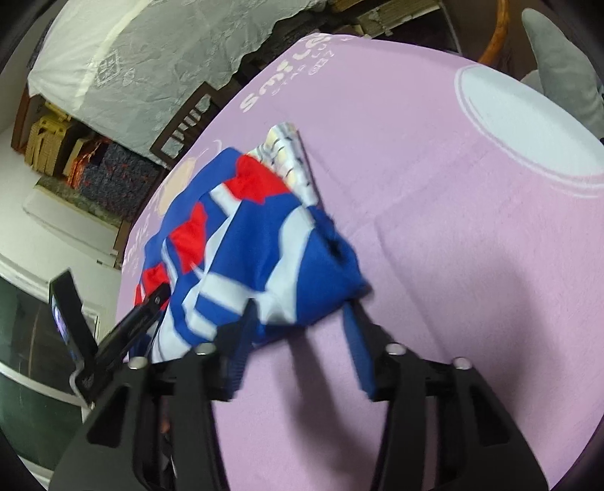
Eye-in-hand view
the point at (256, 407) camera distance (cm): 13.0
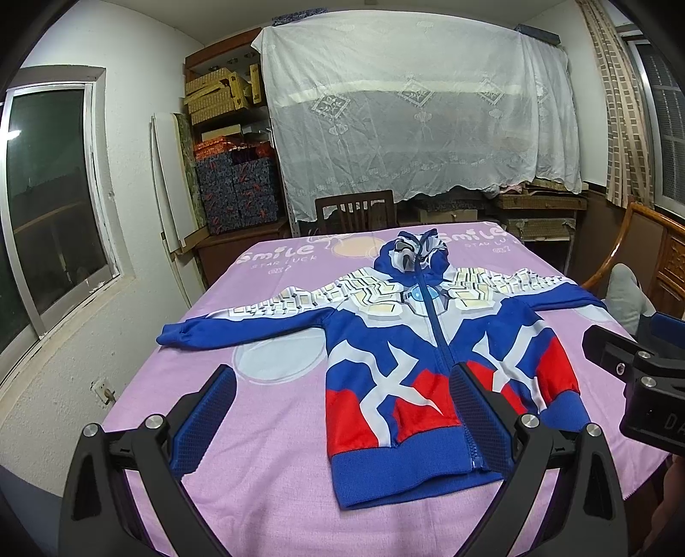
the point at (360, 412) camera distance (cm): 25.1
